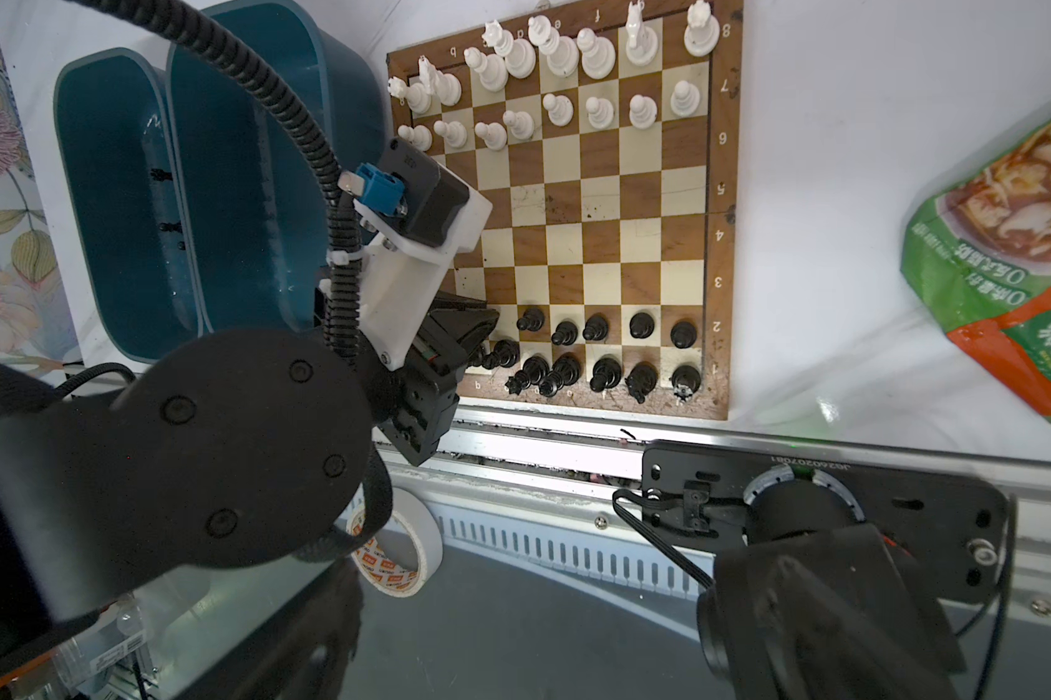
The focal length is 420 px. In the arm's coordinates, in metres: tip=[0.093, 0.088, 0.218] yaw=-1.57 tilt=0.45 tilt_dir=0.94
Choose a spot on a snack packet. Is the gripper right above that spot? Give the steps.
Snack packet: pixel (1047, 248)
Going straight down, the gripper lands at: (665, 366)
Gap right in the picture ≈ 0.173 m
Gap up in the picture ≈ 0.069 m
Picture right, in the arm's axes = (cos(yaw), sin(yaw)) = (cos(-1.57), sin(-1.57)) = (0.001, -1.000)
Picture up, in the arm's axes = (-sin(yaw), cos(yaw)) = (1.000, 0.001)
Move = gap right · picture right + gap up · picture up = 0.173 · (0.001, -1.000) + 0.069 · (1.000, 0.001) = (0.069, -0.173) m
New position = tip + move = (0.093, 0.088) + (0.069, -0.173) = (0.162, -0.085) m
Length of the move = √(0.069² + (-0.173)²) = 0.186 m
Lined up (within 0.02 m)? 0.186 ≥ 0.02, so no
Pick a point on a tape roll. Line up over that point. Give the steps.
Tape roll: pixel (393, 553)
Going straight down, the gripper lands at: (665, 366)
Gap right in the picture ≈ -0.260 m
Gap up in the picture ≈ -0.210 m
Picture right, in the arm's axes = (cos(yaw), sin(yaw)) = (cos(-1.57), sin(-1.57)) = (0.001, -1.000)
Picture up, in the arm's axes = (-sin(yaw), cos(yaw)) = (1.000, 0.001)
Move = gap right · picture right + gap up · picture up = -0.260 · (0.001, -1.000) + (-0.210) · (1.000, 0.001) = (-0.210, 0.260) m
New position = tip + move = (0.093, 0.088) + (-0.210, 0.260) = (-0.117, 0.348) m
Length of the move = √((-0.210)² + 0.260²) = 0.334 m
Lined up before the move (within 0.02 m)? 0.334 ≥ 0.02, so no
